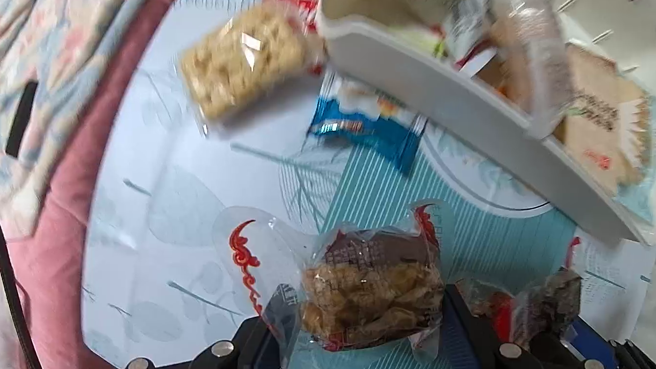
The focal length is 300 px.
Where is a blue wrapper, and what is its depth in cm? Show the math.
Pixel: (352, 110)
Edges: (318, 99), (418, 143)
Span in pixels = sqrt((418 - 318)**2 + (143 - 99)**2) = 109 px
Actual span ~ 7.8 cm
Depth = focal length * actual span / span in pixels = 300 * 7.8 / 109 = 21.5 cm
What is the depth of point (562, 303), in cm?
14.4
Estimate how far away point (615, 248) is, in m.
0.251
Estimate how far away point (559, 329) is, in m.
0.147
